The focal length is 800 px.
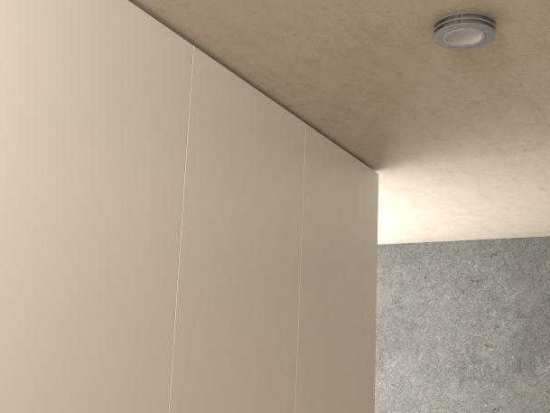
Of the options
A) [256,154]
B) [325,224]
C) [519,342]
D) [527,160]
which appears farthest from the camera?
[519,342]

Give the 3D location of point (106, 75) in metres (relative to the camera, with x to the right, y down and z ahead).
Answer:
(-0.45, -0.35, 2.13)

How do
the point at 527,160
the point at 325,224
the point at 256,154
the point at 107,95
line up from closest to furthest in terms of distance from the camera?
the point at 107,95 → the point at 256,154 → the point at 325,224 → the point at 527,160

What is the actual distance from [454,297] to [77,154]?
3.88 m

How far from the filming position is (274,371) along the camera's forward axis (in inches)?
112

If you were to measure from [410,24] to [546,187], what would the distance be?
78.5 inches

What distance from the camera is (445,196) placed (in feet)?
14.2

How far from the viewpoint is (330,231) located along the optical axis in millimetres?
3349

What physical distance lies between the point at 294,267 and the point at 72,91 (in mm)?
1288

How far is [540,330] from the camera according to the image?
16.8 feet

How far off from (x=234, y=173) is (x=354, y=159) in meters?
1.07

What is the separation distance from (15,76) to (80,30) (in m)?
0.28

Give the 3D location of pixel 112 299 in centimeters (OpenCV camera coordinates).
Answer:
(-43, 25, 209)

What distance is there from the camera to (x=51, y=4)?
1.97m

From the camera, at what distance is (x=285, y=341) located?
293 centimetres

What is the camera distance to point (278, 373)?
2.86 m

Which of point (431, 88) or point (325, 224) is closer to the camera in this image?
point (431, 88)

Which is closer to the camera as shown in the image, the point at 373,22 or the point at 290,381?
the point at 373,22

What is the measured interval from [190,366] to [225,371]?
20cm

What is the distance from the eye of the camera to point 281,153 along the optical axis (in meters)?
3.00

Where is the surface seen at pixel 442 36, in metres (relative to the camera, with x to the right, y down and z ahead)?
(0.49, -0.49, 2.36)

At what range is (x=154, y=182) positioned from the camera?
90.2 inches

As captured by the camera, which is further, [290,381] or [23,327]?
[290,381]
